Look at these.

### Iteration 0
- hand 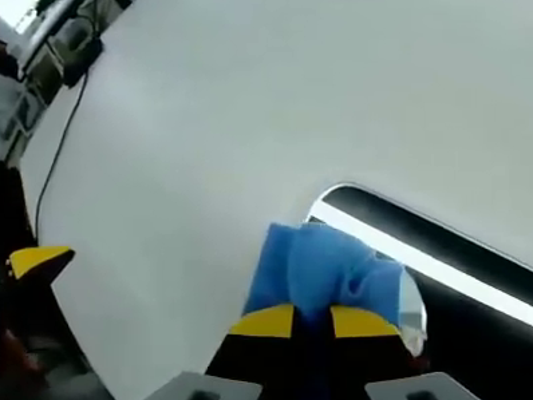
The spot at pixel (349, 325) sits nine centimetres from the camera.
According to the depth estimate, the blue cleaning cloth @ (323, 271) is eleven centimetres from the camera.
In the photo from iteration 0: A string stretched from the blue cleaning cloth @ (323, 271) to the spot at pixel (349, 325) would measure three centimetres.

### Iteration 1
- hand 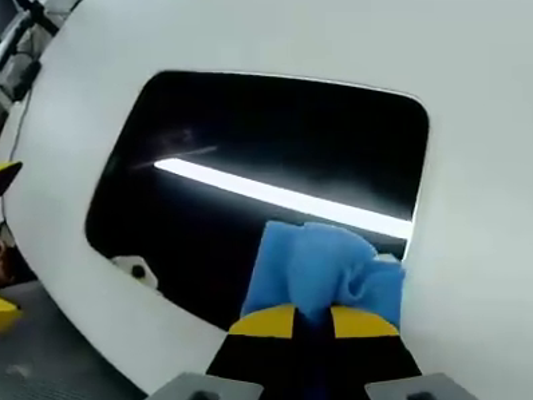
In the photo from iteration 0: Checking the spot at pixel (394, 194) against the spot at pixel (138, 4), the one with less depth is the spot at pixel (394, 194).
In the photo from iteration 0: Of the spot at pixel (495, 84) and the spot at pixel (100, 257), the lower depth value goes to the spot at pixel (495, 84).

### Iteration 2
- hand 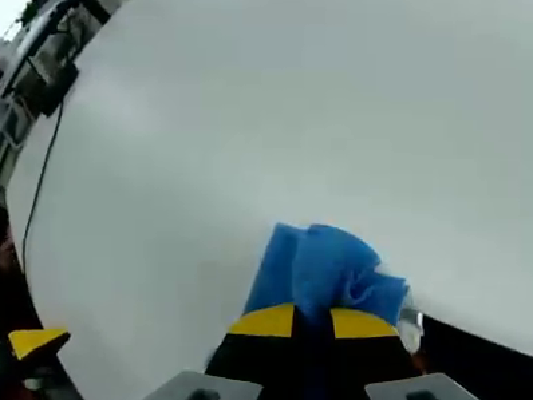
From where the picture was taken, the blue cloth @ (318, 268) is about eleven centimetres away.
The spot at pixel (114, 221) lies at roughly twenty-two centimetres from the camera.

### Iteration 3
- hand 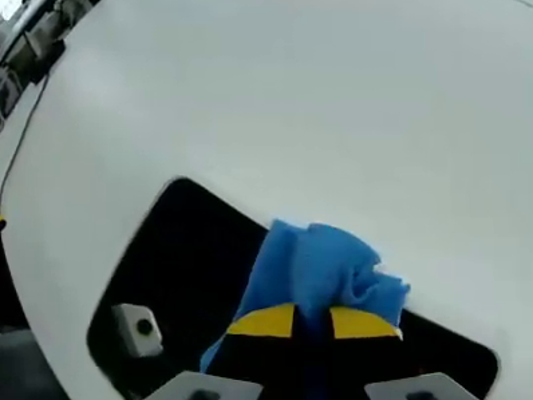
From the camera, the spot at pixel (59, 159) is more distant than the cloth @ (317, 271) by fourteen centimetres.
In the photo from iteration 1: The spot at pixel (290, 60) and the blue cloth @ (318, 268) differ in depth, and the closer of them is the blue cloth @ (318, 268).
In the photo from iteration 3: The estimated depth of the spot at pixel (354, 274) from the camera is eleven centimetres.

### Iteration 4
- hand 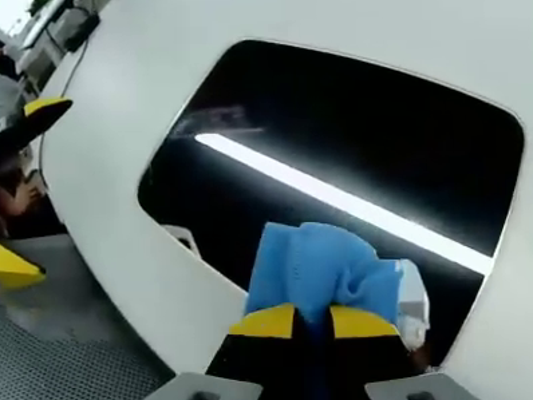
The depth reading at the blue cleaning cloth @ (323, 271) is eleven centimetres.
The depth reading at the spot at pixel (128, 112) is twenty-five centimetres.
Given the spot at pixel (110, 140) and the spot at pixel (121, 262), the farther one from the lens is the spot at pixel (110, 140).

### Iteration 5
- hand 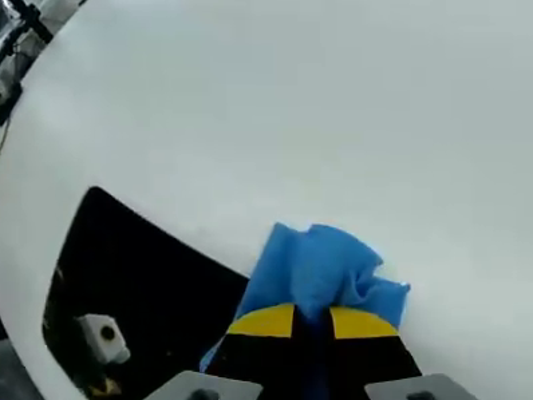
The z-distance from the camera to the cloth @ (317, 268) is eleven centimetres.
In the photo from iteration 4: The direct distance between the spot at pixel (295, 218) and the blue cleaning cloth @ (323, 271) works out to five centimetres.
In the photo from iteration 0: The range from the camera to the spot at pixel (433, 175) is fourteen centimetres.
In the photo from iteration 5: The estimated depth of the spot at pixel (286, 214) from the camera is sixteen centimetres.
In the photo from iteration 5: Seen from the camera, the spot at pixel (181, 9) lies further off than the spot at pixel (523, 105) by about fourteen centimetres.
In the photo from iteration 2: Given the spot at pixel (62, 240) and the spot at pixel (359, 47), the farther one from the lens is the spot at pixel (62, 240).
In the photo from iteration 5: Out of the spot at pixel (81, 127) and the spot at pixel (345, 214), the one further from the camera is the spot at pixel (81, 127).
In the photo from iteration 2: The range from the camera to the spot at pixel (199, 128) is twenty-one centimetres.
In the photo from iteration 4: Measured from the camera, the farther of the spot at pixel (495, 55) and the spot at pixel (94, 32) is the spot at pixel (94, 32).
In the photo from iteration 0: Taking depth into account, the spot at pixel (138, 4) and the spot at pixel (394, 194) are fifty-seven centimetres apart.
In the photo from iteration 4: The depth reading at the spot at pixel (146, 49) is twenty-nine centimetres.
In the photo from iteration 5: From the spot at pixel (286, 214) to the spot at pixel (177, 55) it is nineteen centimetres.
